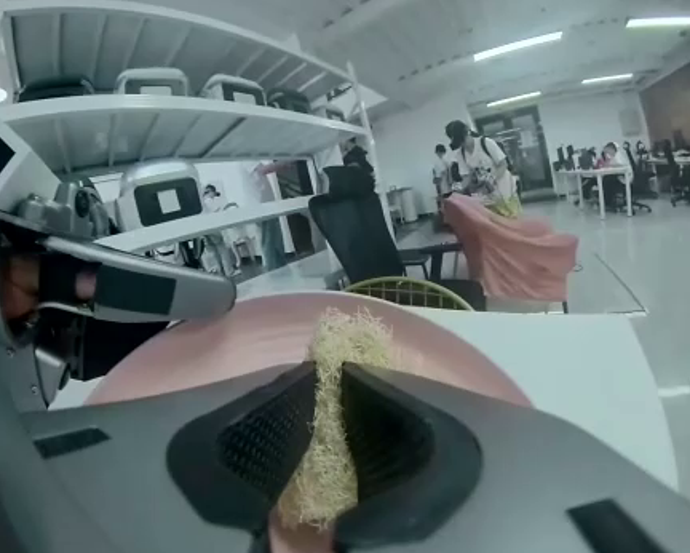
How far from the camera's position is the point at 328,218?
3.394ft

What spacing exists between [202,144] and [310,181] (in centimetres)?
122.6

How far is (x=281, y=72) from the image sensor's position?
1.167 meters

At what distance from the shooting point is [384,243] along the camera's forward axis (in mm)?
1257

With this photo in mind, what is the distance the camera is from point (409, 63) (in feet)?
9.441

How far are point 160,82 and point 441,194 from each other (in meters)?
5.145

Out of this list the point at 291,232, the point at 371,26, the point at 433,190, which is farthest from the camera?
the point at 433,190

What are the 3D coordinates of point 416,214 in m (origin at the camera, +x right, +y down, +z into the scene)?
(1.552, -1.308, 5.036)

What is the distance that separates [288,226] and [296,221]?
17.8 cm

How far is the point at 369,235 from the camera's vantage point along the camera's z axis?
1.191 metres

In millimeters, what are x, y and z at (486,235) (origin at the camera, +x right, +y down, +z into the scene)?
(730, -195, 1145)

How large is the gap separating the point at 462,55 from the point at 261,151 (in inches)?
149.99

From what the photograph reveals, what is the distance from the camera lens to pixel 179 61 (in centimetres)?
75.9

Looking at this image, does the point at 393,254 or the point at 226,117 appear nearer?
the point at 226,117

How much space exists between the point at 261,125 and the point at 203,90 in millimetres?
317

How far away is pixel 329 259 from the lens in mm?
1606

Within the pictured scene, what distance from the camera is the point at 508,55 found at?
2.636 m

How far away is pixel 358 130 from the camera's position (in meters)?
1.452

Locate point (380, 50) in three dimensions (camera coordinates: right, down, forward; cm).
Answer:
(53.2, -300.7, 243.5)

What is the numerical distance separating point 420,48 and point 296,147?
2.846 m

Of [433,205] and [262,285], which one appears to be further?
[433,205]

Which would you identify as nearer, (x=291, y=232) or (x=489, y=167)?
(x=489, y=167)

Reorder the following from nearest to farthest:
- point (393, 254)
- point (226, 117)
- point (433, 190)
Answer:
point (226, 117) → point (393, 254) → point (433, 190)
